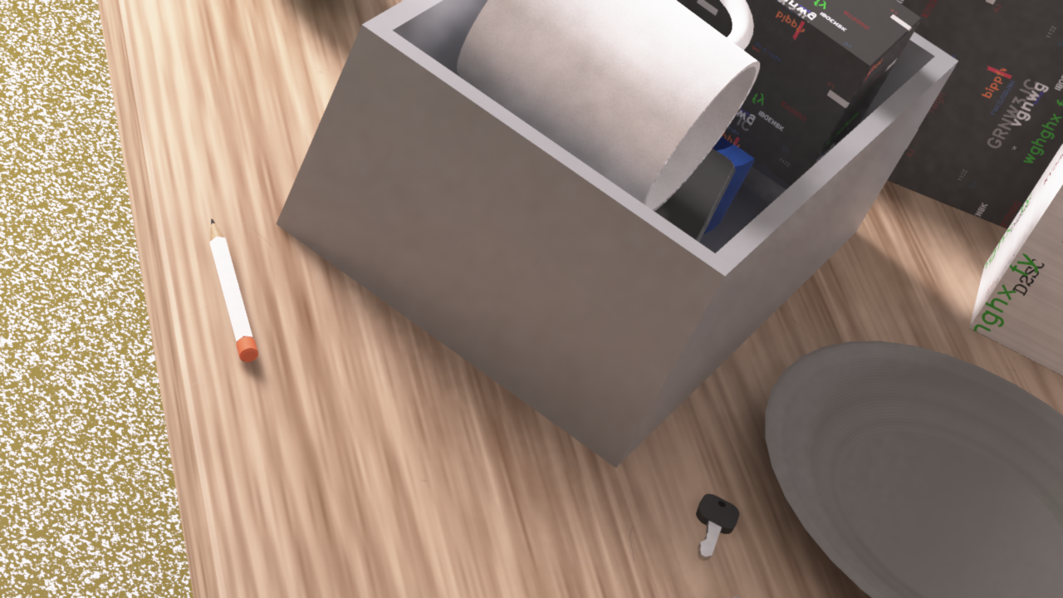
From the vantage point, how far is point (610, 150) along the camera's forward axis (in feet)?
3.961

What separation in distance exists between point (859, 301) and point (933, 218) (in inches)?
4.69

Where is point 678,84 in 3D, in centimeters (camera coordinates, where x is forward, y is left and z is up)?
(119.4, -6.6, 9.7)

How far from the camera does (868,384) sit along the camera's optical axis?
52.27 inches

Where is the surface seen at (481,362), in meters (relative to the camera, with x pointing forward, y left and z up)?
(1.234, 0.023, -0.030)

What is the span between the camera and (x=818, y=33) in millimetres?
1318

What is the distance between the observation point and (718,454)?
4.128 feet

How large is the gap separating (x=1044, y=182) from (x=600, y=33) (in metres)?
0.339

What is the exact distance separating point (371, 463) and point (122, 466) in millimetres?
899

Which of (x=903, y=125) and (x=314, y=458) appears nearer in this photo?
(x=314, y=458)

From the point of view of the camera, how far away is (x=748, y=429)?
1282 mm

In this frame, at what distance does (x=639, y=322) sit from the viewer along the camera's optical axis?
118.3cm

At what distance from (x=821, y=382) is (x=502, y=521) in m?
0.221

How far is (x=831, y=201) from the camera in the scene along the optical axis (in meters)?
1.300

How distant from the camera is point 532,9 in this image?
47.47 inches

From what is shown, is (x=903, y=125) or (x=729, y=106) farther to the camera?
(x=903, y=125)

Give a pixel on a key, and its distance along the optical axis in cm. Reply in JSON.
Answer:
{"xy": [715, 522], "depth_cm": 121.3}

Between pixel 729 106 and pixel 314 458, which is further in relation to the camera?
pixel 729 106
